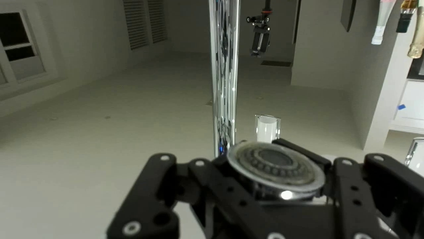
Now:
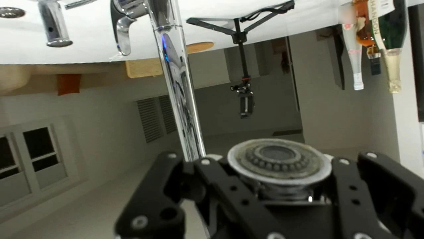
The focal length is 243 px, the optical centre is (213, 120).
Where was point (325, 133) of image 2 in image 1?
[313, 71]
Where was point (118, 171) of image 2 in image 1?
[100, 75]
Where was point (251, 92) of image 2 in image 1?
[268, 28]
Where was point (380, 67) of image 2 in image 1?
[409, 25]
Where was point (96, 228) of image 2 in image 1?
[78, 127]
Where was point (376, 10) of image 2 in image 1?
out of view
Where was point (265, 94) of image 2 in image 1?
hidden
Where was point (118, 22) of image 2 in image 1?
out of view
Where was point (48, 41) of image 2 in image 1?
out of view
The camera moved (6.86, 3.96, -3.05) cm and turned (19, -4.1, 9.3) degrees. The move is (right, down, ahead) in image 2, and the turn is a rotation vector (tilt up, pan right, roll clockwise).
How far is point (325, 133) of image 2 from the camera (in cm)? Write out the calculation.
Same point in image 1: (313, 71)
Lens distortion: small
Without the rotation = (313, 71) rotated by (-19, 4.1, -9.3) degrees = (329, 135)
Parallax in x = 329 - 325 = 4 px, too small to triangulate
Depth by eye ≈ 483.3 cm
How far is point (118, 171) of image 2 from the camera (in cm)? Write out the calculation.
Same point in image 1: (100, 75)
Lens distortion: small
Without the rotation = (100, 75) rotated by (-19, 4.1, -9.3) degrees = (121, 173)
Parallax in x = 121 - 118 = 3 px, too small to triangulate
Depth by eye ≈ 577.1 cm
